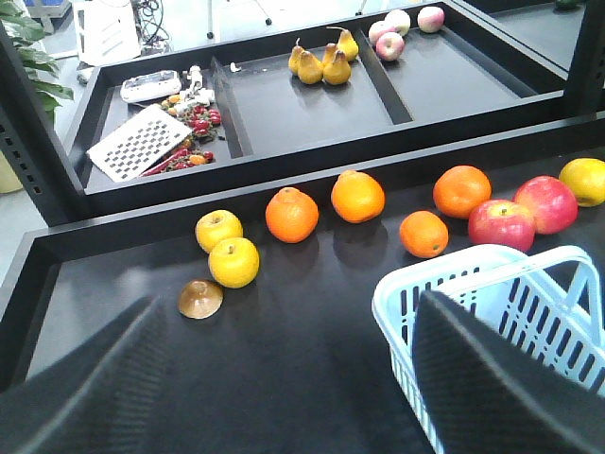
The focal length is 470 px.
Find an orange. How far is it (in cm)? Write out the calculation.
Location: (463, 188)
Opposite edges: (439, 210), (481, 172)
Apparent span = sqrt((481 - 439)^2 + (210 - 172)^2) = 57 px
True span ≈ 9.1 cm
Depth = focal length * true span / apparent span = 470 * 9.1 / 57 = 75.0 cm
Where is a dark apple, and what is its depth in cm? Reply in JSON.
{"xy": [501, 221], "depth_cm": 69.0}
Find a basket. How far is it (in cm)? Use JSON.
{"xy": [539, 316], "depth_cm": 53.1}
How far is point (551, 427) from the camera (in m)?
0.063
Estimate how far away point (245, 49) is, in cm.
146.5
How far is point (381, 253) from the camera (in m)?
0.779
